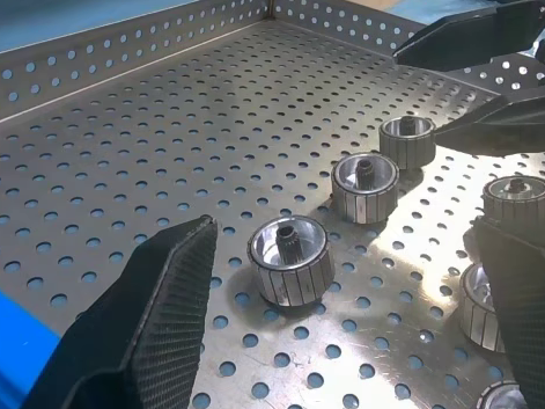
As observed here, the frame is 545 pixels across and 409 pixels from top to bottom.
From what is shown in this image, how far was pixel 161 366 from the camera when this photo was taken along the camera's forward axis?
71mm

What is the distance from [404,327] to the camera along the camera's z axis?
0.195 metres

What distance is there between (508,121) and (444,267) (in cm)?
8.3

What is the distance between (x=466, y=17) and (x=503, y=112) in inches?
2.63

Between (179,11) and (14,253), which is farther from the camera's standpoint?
(179,11)

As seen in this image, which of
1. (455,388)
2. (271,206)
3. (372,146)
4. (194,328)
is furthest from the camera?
(372,146)

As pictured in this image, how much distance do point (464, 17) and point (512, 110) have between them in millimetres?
67

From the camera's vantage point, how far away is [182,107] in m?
0.331

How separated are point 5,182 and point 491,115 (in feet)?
0.808

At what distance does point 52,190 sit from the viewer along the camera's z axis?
0.830 ft

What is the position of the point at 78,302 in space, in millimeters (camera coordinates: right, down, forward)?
(-82, 42, 197)

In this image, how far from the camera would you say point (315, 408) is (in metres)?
0.166

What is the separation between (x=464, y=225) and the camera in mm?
251

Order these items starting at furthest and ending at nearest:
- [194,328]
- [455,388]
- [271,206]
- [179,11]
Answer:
1. [179,11]
2. [271,206]
3. [455,388]
4. [194,328]

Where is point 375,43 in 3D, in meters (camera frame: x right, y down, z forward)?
(0.102, -0.160, 0.441)

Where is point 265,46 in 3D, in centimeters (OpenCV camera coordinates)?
(-0.6, -15.1, 43.1)

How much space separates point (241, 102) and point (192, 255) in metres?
0.269

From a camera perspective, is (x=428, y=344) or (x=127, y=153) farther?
(x=127, y=153)

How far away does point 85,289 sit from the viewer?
20.3cm

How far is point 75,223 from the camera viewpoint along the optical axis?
23.4 centimetres

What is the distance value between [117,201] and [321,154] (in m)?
0.128

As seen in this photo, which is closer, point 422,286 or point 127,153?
point 422,286

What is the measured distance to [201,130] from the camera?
30.8cm
